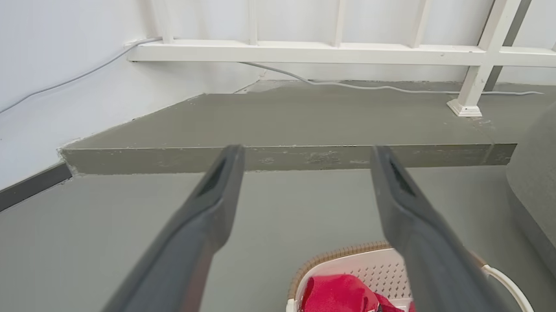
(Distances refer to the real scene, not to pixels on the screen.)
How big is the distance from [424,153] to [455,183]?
0.10 meters

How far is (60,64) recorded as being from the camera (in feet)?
2.02

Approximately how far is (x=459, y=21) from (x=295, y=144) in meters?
0.68

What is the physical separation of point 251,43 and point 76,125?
0.42 meters

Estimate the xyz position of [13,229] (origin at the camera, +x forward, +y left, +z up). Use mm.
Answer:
(638, 518, -144)

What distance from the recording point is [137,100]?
779mm

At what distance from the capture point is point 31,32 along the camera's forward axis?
55.8 centimetres

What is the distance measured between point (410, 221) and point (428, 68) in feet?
3.41

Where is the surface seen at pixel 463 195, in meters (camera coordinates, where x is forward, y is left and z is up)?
(0.710, -0.428, -0.091)

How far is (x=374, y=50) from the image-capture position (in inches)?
28.20

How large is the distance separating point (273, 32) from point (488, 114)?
66.3cm

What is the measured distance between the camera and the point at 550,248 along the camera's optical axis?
510 millimetres

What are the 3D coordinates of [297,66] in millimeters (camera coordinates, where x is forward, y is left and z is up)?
(953, -59, 273)

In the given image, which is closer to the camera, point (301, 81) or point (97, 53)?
point (97, 53)

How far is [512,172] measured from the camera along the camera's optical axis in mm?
586

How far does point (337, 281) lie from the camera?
455mm

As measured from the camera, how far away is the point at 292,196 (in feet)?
2.33

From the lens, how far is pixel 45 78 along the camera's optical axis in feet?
2.01

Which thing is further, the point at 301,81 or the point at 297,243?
the point at 301,81

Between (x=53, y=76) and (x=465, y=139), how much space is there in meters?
0.92
